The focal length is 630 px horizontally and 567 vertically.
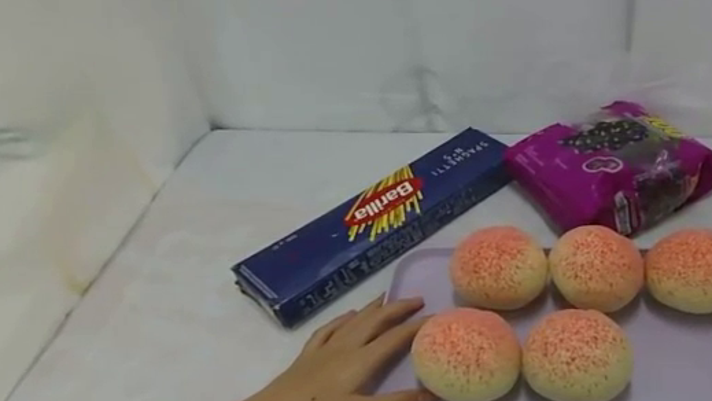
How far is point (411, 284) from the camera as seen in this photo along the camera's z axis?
54.1 centimetres

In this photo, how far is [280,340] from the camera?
543mm

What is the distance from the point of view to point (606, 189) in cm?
49.7

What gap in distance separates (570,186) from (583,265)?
10.3cm

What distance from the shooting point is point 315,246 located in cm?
56.4

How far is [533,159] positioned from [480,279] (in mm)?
152

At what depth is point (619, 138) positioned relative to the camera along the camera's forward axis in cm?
53.0

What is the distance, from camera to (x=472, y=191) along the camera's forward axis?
0.592m

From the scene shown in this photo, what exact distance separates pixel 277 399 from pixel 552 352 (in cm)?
18.2

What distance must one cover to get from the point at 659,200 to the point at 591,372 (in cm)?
21.2

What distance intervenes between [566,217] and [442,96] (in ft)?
0.723

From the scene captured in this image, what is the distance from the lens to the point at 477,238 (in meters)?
0.482

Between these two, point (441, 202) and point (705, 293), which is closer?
point (705, 293)

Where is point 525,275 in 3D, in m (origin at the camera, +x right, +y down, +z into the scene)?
(0.123, 0.063, 0.460)

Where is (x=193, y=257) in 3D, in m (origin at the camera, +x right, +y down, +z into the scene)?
(-0.135, 0.056, 0.624)

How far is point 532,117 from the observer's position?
0.644m

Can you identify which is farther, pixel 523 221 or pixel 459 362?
pixel 523 221

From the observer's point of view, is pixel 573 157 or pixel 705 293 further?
pixel 573 157

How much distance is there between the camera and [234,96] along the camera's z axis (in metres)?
0.744

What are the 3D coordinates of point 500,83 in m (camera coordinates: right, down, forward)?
(0.143, -0.135, 0.637)

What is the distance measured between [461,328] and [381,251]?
15.7 cm
